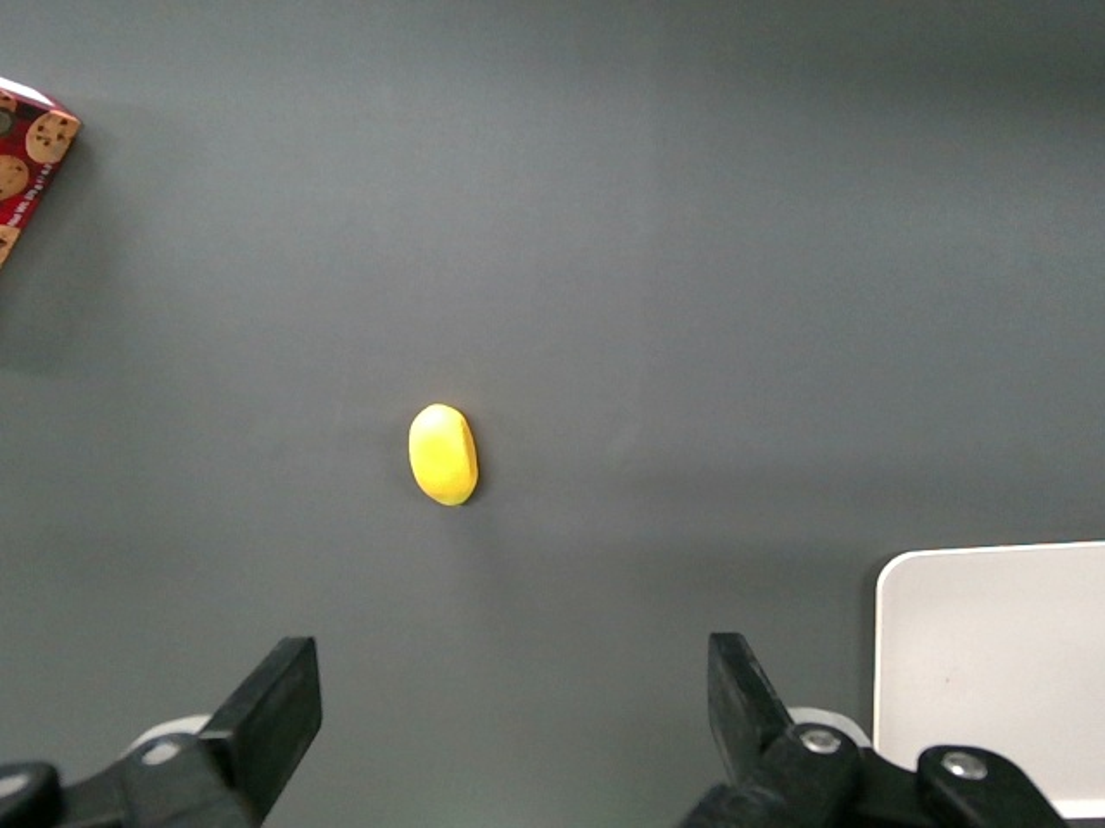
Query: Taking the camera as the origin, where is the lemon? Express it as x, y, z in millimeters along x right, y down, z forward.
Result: (-89, 25, 529)
